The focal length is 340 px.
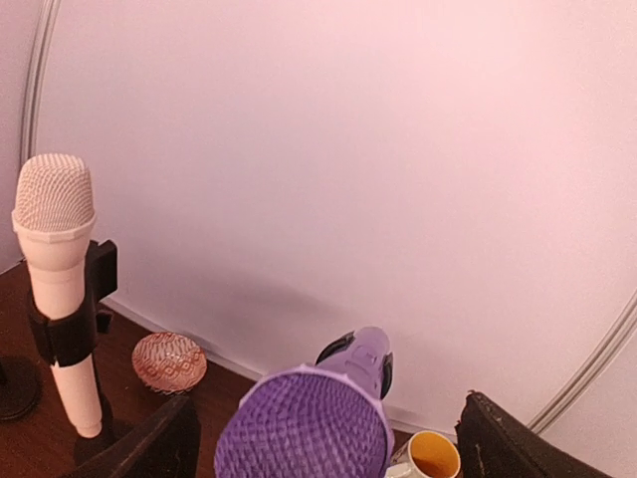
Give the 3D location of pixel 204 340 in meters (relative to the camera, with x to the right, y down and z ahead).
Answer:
(-0.218, 0.190, 0.576)

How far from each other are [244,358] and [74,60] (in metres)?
0.630

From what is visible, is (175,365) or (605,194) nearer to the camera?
(605,194)

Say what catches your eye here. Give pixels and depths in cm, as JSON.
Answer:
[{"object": "lilac microphone", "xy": [304, 433], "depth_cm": 6.8}]

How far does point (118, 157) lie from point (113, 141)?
0.094 feet

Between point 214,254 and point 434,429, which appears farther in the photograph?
point 434,429

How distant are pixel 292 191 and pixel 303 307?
0.600ft

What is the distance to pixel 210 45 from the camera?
15.80 inches

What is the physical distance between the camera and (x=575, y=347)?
0.481 m

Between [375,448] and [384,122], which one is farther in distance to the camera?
[384,122]

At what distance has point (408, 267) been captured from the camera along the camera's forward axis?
0.474 meters

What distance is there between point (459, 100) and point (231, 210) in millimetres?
352

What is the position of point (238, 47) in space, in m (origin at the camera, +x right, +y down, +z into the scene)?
(-0.115, -0.256, 0.399)

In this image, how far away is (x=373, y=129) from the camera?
415 mm

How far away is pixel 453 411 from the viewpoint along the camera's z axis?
1.839 feet

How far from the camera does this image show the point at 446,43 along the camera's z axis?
360 mm

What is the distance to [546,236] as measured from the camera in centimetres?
42.5

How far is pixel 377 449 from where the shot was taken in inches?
3.00
